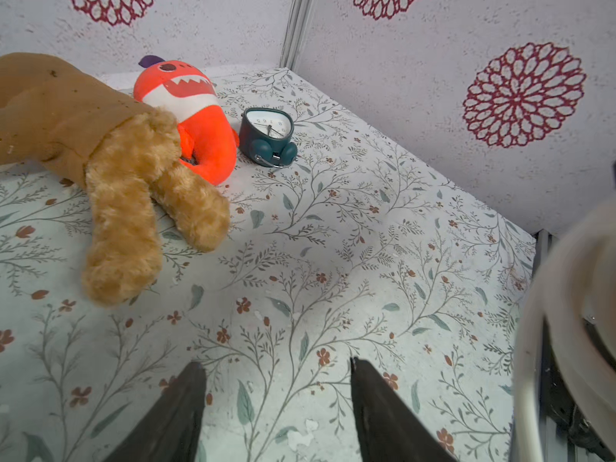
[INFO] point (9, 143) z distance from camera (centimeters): 19
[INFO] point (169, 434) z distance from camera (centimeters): 6
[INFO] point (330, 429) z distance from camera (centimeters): 23
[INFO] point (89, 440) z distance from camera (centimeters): 17
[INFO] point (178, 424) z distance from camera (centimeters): 6
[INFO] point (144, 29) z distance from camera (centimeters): 43
